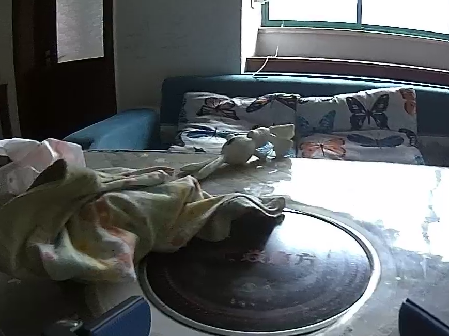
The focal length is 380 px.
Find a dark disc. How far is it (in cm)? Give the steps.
Location: (293, 272)
Edges: (146, 290), (372, 261)
Size in the image = sqrt((372 - 146)^2 + (290 - 261)^2) = 228 px
Actual size ≈ 21.4 cm
Distance = focal length * actual size / size in the image = 380 * 21.4 / 228 = 35.7 cm
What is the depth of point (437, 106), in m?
1.755
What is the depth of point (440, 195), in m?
0.533
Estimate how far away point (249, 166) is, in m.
0.637
